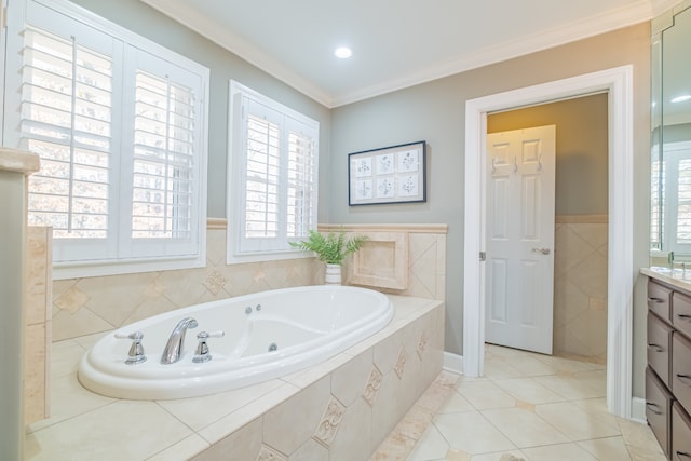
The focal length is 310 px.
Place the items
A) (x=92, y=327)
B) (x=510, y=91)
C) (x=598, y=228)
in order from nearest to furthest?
(x=92, y=327) → (x=510, y=91) → (x=598, y=228)

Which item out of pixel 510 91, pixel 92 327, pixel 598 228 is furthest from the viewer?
pixel 598 228

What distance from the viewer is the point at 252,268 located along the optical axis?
7.51ft

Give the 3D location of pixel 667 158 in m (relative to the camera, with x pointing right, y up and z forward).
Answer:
(1.78, 0.40, 1.70)

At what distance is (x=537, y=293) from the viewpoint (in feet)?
8.86

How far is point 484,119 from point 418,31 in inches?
30.8

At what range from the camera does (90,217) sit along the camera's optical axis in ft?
4.86

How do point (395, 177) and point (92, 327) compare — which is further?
point (395, 177)

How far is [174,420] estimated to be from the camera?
838 mm

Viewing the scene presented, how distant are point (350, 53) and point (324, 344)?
2046mm

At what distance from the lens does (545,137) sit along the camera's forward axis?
2674 mm

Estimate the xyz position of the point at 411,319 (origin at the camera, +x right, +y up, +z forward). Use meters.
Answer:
(0.40, -0.54, 1.87)

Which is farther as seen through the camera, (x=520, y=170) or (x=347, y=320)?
(x=520, y=170)

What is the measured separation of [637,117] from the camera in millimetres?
1751

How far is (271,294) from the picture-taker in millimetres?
2191

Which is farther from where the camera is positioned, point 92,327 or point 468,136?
point 468,136

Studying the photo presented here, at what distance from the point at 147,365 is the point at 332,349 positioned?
69cm

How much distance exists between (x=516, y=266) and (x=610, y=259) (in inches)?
39.1

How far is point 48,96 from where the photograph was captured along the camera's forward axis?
53.2 inches

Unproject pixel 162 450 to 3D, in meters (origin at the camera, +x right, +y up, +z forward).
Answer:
(-0.43, -0.52, 0.73)

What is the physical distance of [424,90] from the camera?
2.52 meters

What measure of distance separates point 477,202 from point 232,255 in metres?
1.80

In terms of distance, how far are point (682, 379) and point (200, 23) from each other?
306 centimetres
